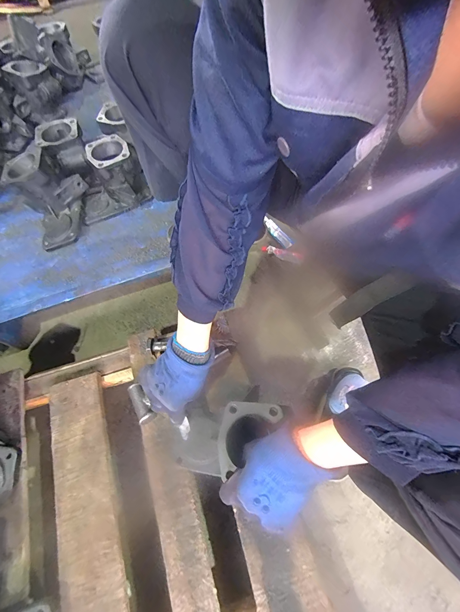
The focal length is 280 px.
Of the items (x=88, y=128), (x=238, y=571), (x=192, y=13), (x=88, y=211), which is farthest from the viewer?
(x=88, y=128)

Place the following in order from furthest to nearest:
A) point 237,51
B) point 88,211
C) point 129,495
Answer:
point 88,211 → point 129,495 → point 237,51

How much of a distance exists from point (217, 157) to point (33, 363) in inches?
27.53

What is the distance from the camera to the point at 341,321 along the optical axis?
1.482 ft

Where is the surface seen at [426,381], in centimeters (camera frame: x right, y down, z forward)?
(17.4, 6.7, 25.0)

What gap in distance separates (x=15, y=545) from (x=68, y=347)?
0.397 metres

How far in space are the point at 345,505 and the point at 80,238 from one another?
0.828 meters

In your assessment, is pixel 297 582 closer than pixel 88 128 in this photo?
Yes

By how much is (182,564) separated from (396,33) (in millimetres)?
604

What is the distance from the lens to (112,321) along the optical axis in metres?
0.757

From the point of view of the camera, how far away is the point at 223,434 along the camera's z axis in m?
0.383

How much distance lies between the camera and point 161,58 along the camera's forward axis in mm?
273

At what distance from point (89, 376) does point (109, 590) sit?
33.4cm

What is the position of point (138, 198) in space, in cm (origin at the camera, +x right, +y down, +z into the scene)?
(-23.3, -27.4, 71.9)

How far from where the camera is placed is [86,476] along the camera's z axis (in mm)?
483

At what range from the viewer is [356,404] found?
0.942 ft

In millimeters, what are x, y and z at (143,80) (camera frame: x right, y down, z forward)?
(-84, -219, 274)

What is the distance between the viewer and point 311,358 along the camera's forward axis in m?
0.682

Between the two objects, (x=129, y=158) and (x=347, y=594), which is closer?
(x=347, y=594)

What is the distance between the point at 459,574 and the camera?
22.9 centimetres

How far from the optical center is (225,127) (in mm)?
244

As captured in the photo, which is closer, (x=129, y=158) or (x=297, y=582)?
(x=297, y=582)

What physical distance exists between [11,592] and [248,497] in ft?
1.458
